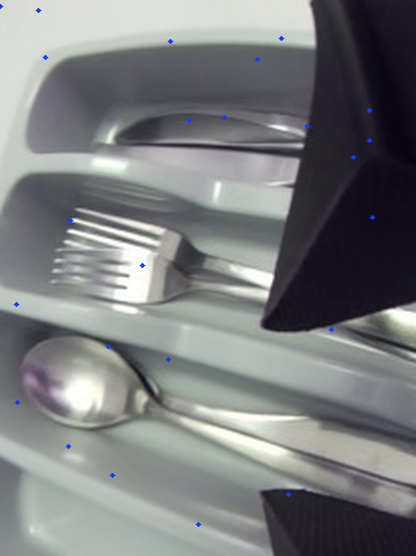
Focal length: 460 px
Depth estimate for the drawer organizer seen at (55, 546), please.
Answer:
8.6 inches
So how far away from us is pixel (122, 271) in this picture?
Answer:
9.0 inches
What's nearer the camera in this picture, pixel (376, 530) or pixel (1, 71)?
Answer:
pixel (376, 530)
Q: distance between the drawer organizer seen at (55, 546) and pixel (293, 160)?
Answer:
9.5 inches
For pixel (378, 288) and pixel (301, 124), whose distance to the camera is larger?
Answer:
pixel (301, 124)
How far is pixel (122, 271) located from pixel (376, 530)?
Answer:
6.8 inches
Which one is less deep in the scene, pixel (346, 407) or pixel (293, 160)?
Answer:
pixel (346, 407)
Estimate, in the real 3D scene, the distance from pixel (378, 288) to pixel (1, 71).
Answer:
13.2 inches
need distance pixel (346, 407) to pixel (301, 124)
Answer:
5.0 inches
